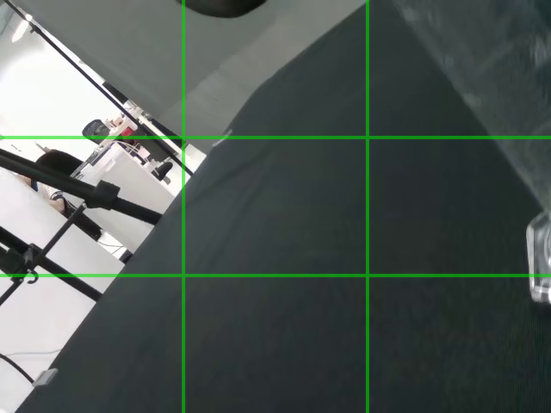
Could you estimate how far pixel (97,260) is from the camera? 2868 mm
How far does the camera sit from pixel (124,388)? 389 mm
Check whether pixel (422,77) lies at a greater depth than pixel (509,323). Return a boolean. true
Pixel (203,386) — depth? 307 mm
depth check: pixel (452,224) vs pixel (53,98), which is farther pixel (53,98)
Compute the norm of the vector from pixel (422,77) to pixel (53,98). 8185 mm
